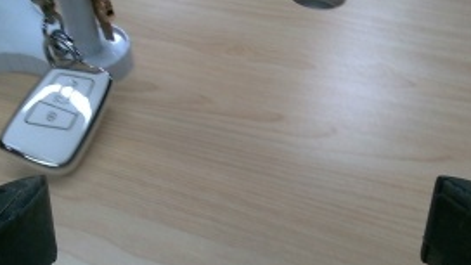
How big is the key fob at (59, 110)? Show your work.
Real size: about 5.8 cm
Opposite edges: (32, 163), (81, 71)
Size in pixels = sqrt((81 - 32)^2 + (163 - 71)^2) = 104 px
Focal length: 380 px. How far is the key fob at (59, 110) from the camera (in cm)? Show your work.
Distance from the camera = focal length * real size / size in pixels = 380 * 5.8 / 104 = 21.2 cm
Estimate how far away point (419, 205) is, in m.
0.193
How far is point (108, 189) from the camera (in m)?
0.198
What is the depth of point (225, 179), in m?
0.203
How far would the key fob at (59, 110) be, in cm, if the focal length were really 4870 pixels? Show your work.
Distance from the camera = focal length * real size / size in pixels = 4870 * 5.8 / 104 = 271.6 cm
